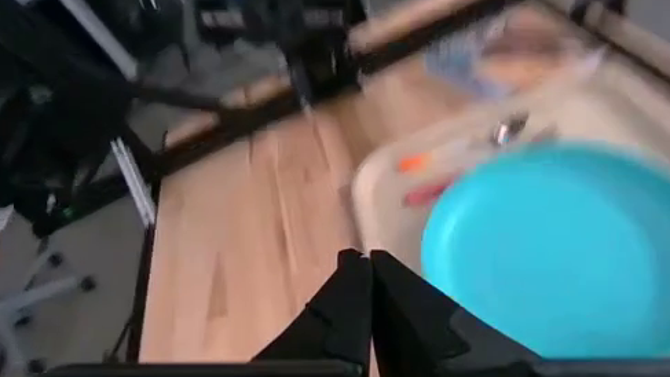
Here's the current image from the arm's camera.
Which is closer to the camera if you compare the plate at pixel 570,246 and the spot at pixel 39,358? The plate at pixel 570,246, by the look of it.
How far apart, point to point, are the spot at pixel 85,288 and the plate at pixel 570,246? The distance is about 2254 mm.
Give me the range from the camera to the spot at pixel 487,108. I'd say 611 mm.
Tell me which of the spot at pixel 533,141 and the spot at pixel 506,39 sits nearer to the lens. the spot at pixel 533,141
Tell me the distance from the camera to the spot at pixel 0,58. Depth: 2361 mm.
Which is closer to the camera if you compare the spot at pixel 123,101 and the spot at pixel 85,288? That's the spot at pixel 123,101.
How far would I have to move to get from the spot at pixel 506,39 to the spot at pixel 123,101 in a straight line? It comes to 623 mm.
